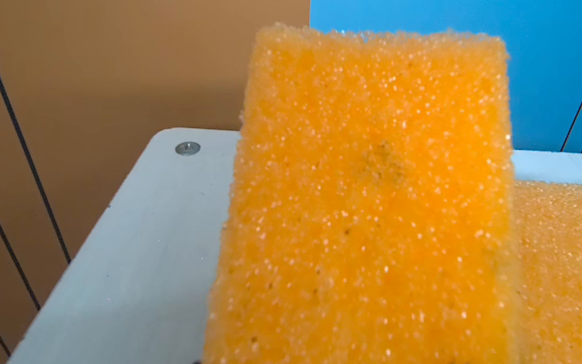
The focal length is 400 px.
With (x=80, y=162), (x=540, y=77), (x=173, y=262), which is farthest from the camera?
(x=540, y=77)

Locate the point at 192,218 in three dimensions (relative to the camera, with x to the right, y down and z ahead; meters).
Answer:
(-0.039, 0.014, 0.175)

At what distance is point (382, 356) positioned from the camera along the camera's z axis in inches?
2.81

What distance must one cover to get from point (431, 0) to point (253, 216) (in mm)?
293

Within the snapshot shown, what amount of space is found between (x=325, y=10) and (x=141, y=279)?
223 mm

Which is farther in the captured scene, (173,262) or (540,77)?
(540,77)

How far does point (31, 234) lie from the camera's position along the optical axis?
14.11 inches

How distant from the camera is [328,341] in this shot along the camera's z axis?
73 millimetres

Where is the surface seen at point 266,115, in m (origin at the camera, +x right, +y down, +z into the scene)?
(-0.004, -0.013, 0.085)

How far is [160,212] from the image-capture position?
7.01 inches

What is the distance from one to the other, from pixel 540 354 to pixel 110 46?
0.290m

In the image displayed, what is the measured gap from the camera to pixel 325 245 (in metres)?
0.077

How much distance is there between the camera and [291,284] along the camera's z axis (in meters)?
0.076

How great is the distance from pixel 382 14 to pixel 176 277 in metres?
0.245

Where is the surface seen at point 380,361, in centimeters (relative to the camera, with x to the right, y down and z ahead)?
(1.6, 3.0, 7.1)

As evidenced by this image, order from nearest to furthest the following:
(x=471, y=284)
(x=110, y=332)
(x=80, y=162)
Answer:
(x=471, y=284), (x=110, y=332), (x=80, y=162)

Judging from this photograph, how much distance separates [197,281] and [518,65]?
1.173 ft

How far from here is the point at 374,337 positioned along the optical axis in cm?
7.2

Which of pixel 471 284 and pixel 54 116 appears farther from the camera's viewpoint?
pixel 54 116

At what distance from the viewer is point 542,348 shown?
0.340ft

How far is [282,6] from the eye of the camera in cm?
28.7

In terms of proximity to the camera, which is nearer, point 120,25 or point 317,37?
point 317,37

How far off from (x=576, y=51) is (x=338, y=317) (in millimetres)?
428
